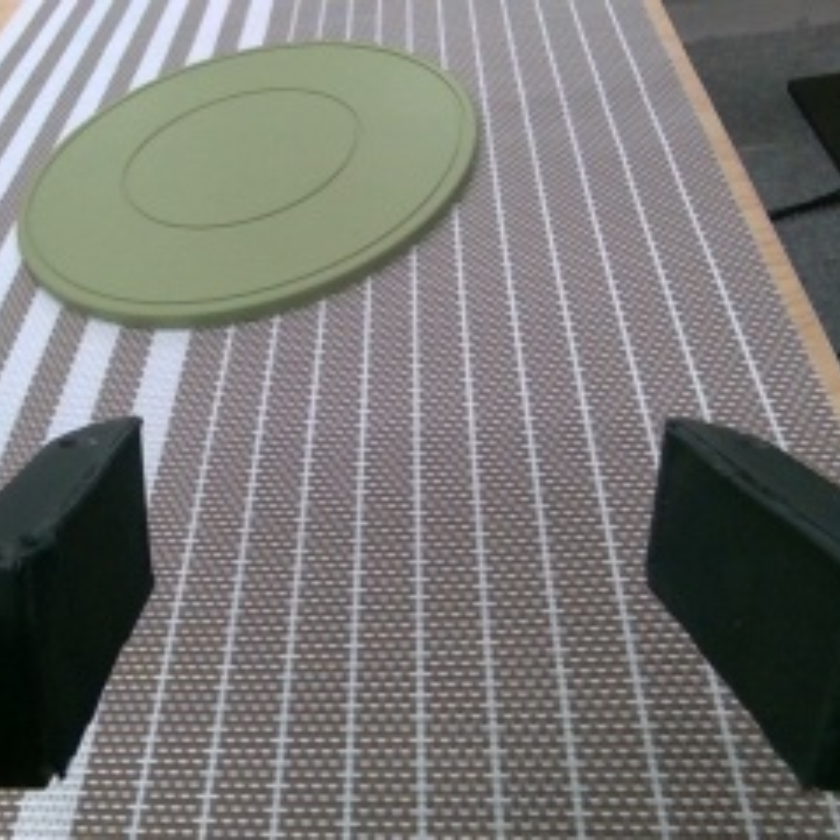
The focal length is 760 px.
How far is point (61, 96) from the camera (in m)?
0.332
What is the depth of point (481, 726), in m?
0.135
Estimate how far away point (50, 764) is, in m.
0.072
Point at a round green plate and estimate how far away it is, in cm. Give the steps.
Pixel: (232, 194)
Edges: (24, 259), (469, 111)
Size in the image = √((469 − 24)² + (259 − 111)²) = 469 px
Physical size ≈ 15.5 cm
Distance from the camera = focal length × physical size / size in the image = 760 × 15.5 / 469 = 25.1 cm
